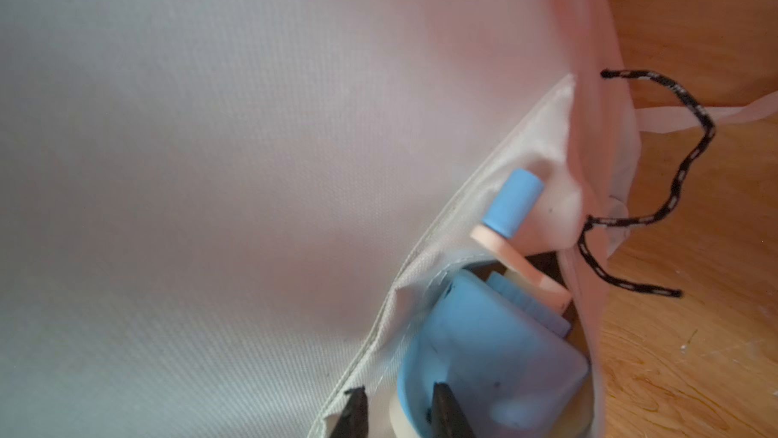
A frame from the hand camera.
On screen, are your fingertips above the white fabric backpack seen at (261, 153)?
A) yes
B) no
B
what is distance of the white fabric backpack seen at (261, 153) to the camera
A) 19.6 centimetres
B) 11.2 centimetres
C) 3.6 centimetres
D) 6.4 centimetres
D
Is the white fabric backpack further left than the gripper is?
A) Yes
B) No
A
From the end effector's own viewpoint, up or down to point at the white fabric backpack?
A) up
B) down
A
